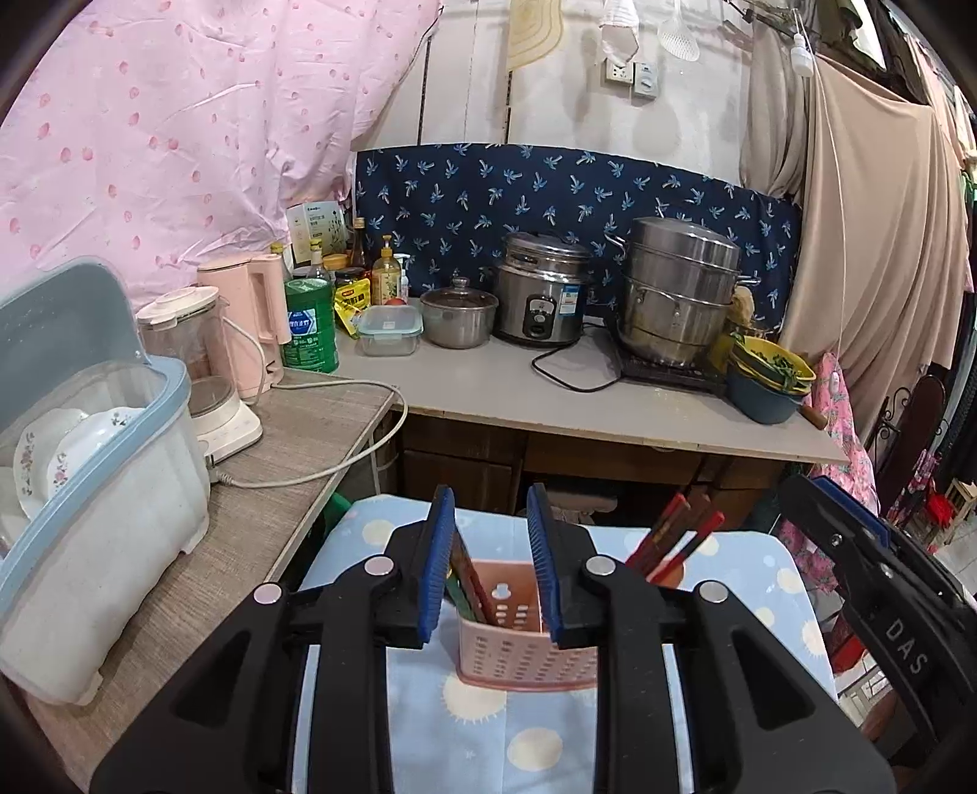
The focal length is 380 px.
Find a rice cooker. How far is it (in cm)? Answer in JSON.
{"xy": [541, 276], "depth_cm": 83.3}
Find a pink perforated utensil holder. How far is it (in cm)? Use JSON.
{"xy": [510, 655], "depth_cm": 24.6}
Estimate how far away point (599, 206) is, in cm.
96.3
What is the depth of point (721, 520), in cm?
21.2
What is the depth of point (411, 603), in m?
0.070
